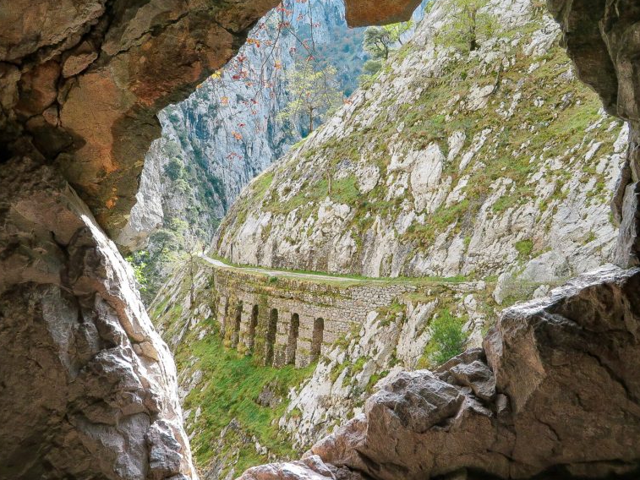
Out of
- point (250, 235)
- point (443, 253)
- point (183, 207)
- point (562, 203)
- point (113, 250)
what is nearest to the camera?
point (113, 250)

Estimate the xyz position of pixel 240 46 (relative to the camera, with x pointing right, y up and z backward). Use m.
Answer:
(-0.90, 2.22, -5.30)

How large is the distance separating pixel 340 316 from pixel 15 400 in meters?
15.9

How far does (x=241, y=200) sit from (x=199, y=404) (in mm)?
18129

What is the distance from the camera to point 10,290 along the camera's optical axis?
520cm

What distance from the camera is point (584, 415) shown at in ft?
17.4

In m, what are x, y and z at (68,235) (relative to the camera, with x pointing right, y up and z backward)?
(-2.98, 0.05, -5.53)

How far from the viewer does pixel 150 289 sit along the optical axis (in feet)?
148

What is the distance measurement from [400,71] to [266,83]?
27649mm

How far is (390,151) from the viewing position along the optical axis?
26.3m

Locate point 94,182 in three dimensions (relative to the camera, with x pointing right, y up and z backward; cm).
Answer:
(-291, 73, -604)

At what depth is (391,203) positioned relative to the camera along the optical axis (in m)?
23.5

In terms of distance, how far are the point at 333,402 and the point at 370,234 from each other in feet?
30.3

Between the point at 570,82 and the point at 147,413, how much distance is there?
22.6m

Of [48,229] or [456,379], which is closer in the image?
[48,229]

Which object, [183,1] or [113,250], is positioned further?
[113,250]

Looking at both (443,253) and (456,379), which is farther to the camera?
(443,253)

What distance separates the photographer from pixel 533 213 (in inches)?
645

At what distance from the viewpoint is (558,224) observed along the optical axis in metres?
15.0

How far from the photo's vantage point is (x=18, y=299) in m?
5.18

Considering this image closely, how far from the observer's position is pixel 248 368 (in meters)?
23.9

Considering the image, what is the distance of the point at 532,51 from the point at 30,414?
87.1 ft

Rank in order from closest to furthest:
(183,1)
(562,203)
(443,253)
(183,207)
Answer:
(183,1), (562,203), (443,253), (183,207)
